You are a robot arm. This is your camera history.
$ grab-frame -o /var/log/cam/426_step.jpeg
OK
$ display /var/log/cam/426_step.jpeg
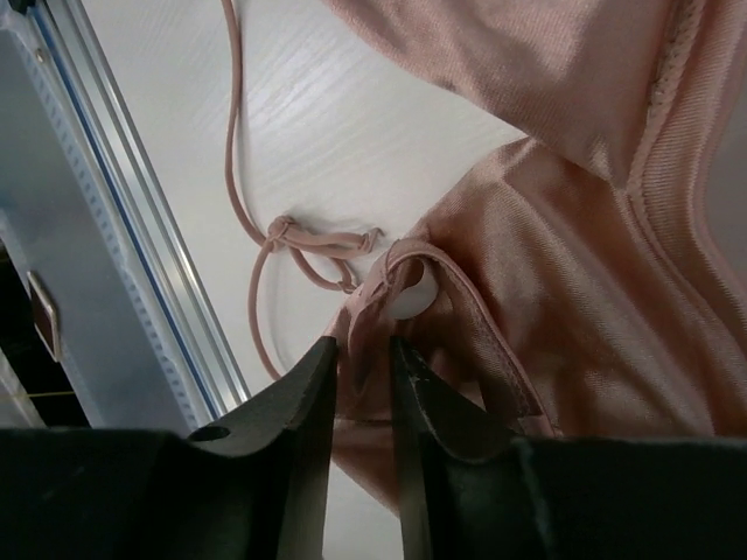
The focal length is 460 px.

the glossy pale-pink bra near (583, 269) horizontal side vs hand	Right.
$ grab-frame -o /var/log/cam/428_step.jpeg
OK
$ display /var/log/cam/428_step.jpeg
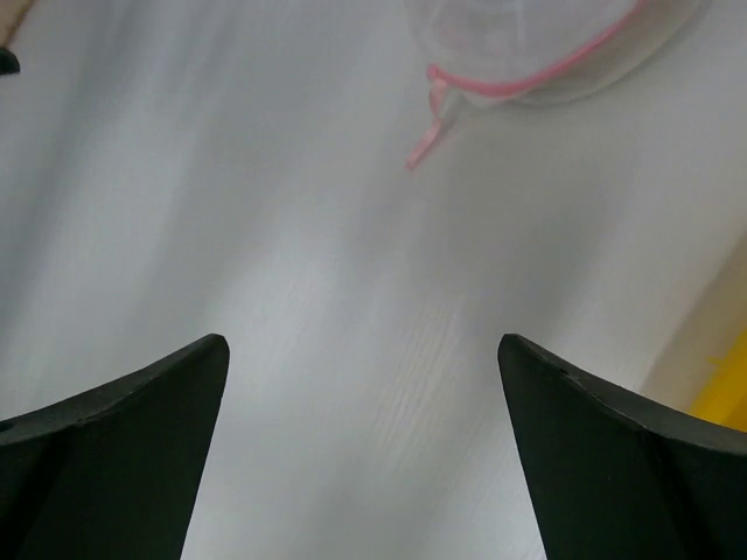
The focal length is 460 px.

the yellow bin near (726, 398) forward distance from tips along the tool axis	19 mm.
